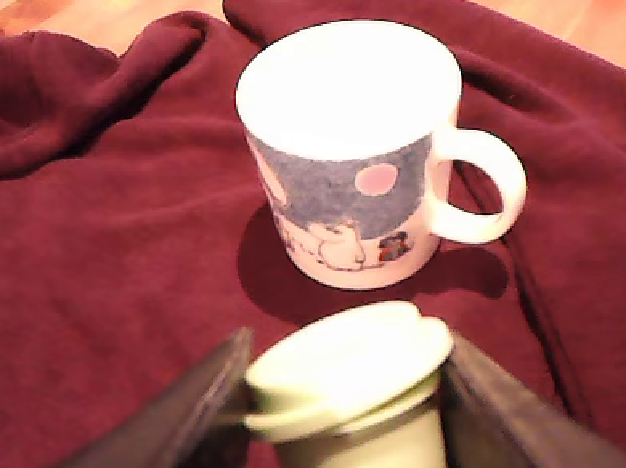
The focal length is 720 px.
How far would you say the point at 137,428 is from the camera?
9.4cm

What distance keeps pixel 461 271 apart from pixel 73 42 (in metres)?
0.24

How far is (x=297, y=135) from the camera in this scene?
254mm

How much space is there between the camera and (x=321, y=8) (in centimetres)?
41.6

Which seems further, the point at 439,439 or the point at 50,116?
the point at 50,116

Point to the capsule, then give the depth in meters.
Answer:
[355,409], 0.104 meters

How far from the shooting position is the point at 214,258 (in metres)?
0.32

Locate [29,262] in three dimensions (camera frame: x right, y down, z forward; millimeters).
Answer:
(-128, 13, 330)

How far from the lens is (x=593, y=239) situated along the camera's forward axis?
0.921 feet

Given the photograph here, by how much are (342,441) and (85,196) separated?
27.8 centimetres

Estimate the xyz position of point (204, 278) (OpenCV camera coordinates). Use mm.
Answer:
(-46, 19, 312)

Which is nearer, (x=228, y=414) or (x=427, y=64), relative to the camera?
(x=228, y=414)

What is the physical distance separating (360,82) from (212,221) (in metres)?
0.10

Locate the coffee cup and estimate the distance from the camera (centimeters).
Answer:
(355, 169), 24.3 centimeters

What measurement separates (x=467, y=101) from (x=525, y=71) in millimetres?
56

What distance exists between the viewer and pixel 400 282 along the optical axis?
29.9 centimetres

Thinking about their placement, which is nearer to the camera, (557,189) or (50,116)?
(557,189)

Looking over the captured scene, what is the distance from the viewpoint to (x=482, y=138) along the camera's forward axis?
252mm

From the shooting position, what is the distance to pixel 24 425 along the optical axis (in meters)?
0.27
